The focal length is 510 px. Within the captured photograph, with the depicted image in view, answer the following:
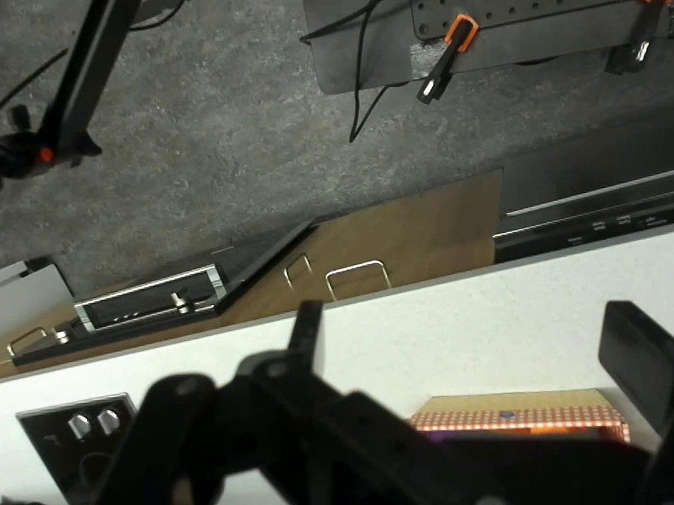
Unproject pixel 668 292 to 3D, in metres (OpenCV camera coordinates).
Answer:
(0.406, 0.049, 0.612)

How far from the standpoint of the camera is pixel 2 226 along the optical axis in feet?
7.705

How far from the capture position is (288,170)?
1769 millimetres

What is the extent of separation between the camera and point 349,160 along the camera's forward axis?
66.12 inches

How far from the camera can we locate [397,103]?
156.3 cm

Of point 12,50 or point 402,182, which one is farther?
point 12,50

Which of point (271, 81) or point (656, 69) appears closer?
point (656, 69)

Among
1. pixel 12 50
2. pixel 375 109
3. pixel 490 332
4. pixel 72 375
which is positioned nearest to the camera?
pixel 490 332

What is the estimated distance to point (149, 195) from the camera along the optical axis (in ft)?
6.627

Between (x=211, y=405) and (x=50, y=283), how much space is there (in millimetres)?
2581

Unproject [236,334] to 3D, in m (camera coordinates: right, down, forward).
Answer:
(-0.163, 0.133, 0.845)

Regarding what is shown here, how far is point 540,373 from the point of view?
70.0 cm

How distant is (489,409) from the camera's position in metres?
0.677

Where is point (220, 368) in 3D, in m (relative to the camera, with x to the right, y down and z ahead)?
(-0.194, 0.195, 0.874)

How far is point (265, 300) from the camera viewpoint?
99.3 centimetres

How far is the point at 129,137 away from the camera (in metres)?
1.955

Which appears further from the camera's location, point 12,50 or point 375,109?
point 12,50

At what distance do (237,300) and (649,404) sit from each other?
1.003 meters

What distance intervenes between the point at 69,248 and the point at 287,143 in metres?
1.174

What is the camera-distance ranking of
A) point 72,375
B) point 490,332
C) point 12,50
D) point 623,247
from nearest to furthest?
1. point 623,247
2. point 490,332
3. point 72,375
4. point 12,50

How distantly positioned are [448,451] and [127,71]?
80.39 inches

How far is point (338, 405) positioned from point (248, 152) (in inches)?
69.78

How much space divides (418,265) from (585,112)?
2.902 feet
